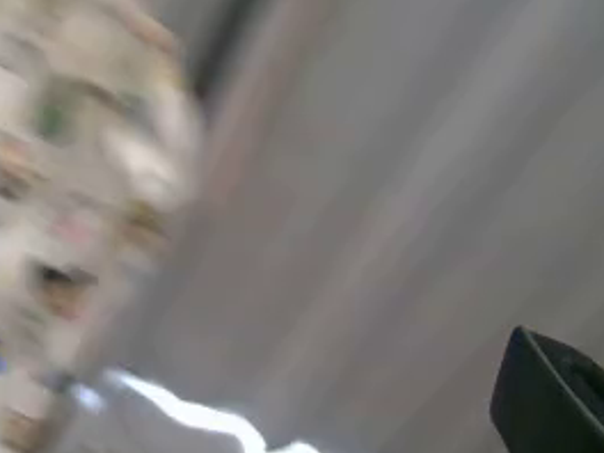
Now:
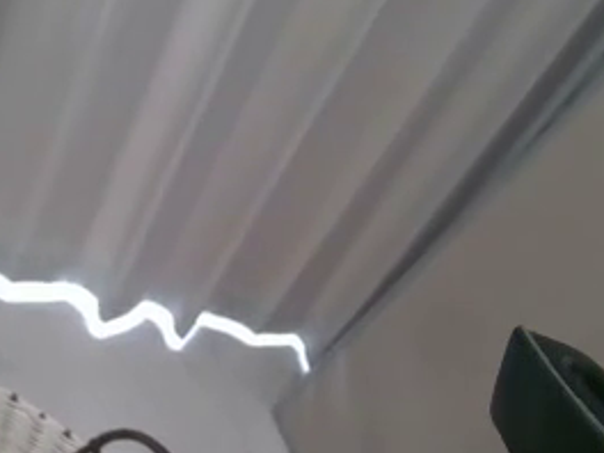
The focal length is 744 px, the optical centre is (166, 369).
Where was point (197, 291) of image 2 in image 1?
[364, 446]
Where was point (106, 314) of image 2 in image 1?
[267, 452]
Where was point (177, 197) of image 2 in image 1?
[357, 352]
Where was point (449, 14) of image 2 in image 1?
out of view
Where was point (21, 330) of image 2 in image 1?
[185, 450]
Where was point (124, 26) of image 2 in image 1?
[338, 191]
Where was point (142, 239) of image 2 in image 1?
[317, 385]
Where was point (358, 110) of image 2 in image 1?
[553, 297]
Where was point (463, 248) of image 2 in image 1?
out of view
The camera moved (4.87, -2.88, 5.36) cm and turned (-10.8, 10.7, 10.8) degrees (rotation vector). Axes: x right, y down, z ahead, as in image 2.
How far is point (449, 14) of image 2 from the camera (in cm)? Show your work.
Same point in image 1: out of view, so can't triangulate
Estimated depth ≈ 138.5 cm
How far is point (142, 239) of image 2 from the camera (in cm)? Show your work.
Same point in image 1: (317, 385)
Lens distortion: small
Without the rotation = (317, 385) rotated by (10.8, -10.7, -10.8) degrees = (165, 229)
Shift in x = 165 − 142 = 23 px
Pixels from centre = 165 − 166 = -1 px
Depth = (focal length × move right − pixels from centre × move ahead) / shift = (744 × 4.87 − (-1) × 5.36) / 23 = (3623.28 − (-5.36)) / 23 = 3628.64 / 23 = 157.8 cm
